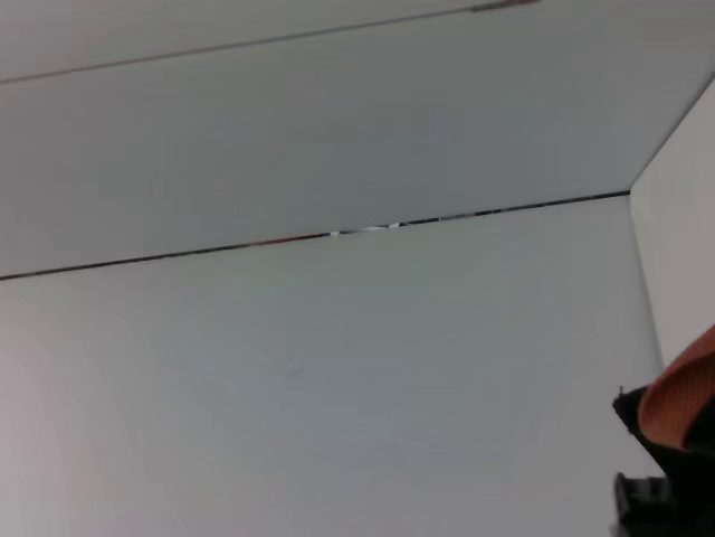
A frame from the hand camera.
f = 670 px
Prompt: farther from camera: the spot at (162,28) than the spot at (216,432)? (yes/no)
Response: no

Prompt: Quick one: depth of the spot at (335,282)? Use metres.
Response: about 0.820 meters

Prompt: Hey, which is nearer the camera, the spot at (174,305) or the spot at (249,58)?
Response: the spot at (249,58)

